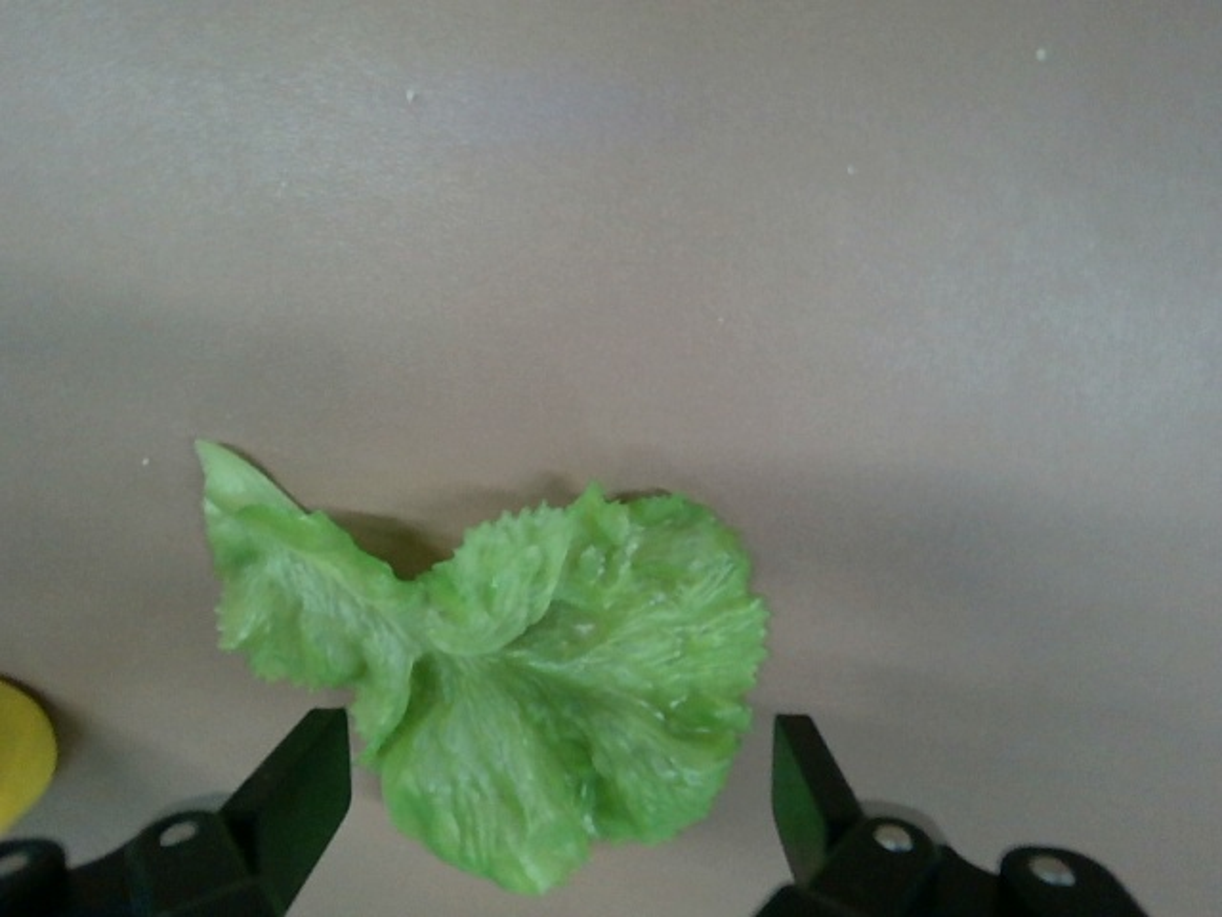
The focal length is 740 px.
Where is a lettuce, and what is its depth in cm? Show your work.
Location: (548, 686)
Endpoints: (245, 653), (748, 710)
Apparent size = sqrt((748 - 245)**2 + (710 - 653)**2) = 506 px
Physical size ~ 14.1 cm
Depth = focal length * physical size / apparent size = 740 * 14.1 / 506 = 20.6 cm
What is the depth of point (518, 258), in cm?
19.2
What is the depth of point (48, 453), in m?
0.198
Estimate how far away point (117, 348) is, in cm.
19.3
